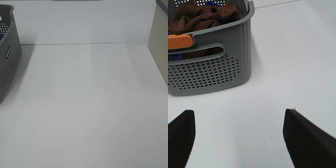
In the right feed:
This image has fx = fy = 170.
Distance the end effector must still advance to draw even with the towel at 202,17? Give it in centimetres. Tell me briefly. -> 34.4 cm or so.
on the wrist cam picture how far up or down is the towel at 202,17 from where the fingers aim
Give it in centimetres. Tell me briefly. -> 5.6 cm up.
